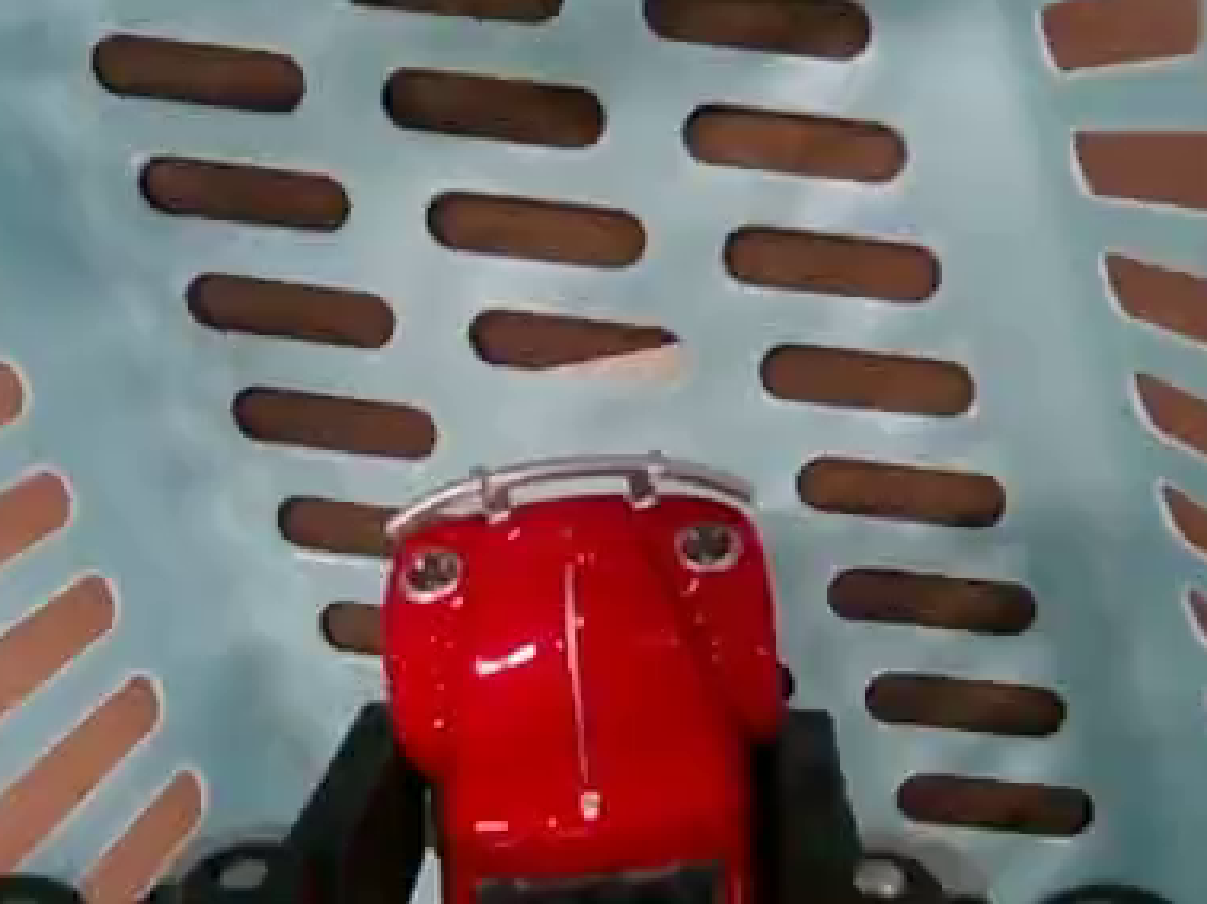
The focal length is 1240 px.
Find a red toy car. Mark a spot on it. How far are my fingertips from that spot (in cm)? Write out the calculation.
Where the fingertips would meet: pixel (601, 768), depth ≈ 15.6 cm
Red toy car: pixel (579, 634), depth ≈ 13.0 cm
Ahead = object depth - fingertip depth = 13.0 - 15.6 = -2.6 cm
Right of the fingertips ≈ -0.1 cm
Down from the fingertips ≈ -2.3 cm
Total distance = √(ahead² + right² + down²) = √((-2.6)² + (-0.1)² + (-2.3)²) = 3.5 cm
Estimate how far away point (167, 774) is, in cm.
21.1
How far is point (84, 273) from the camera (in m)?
0.218
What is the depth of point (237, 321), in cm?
22.2
